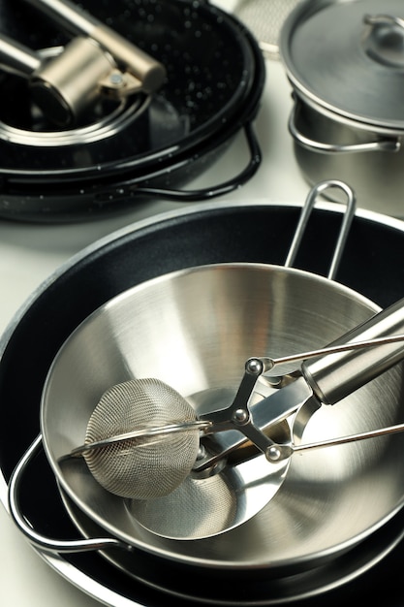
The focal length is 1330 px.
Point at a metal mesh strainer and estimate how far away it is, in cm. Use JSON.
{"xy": [141, 452], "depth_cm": 57.6}
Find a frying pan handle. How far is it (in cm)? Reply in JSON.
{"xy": [214, 188], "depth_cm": 73.2}
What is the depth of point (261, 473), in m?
0.610
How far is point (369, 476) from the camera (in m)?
0.593
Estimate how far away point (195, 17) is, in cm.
87.2
